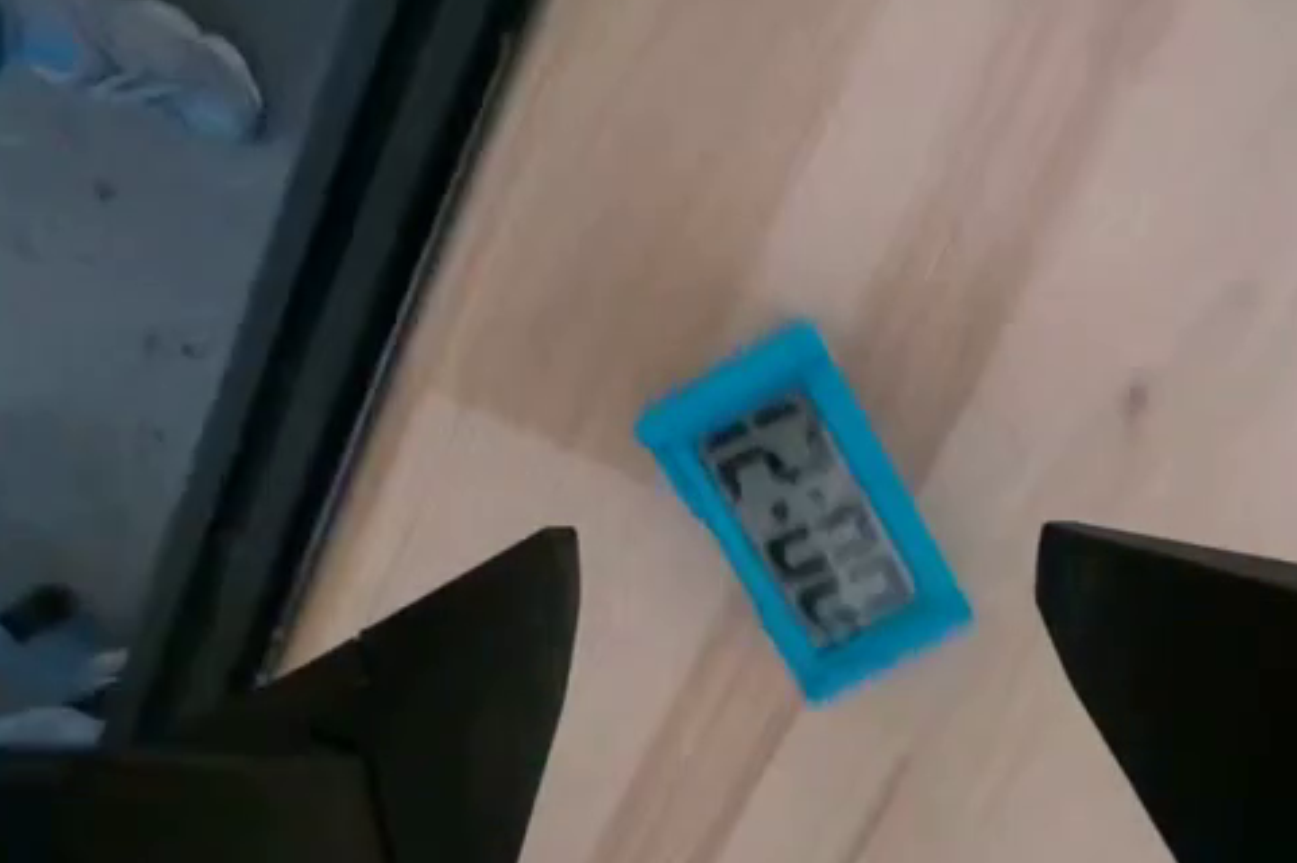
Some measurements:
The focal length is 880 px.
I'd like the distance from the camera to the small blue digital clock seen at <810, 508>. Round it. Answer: 15 centimeters
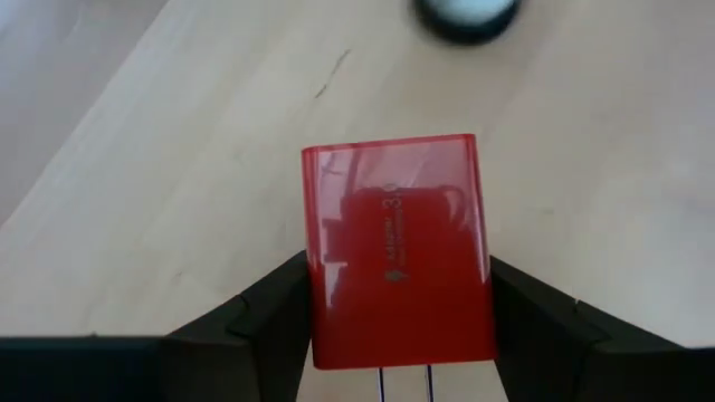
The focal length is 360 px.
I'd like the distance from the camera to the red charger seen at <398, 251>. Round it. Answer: 9 centimeters
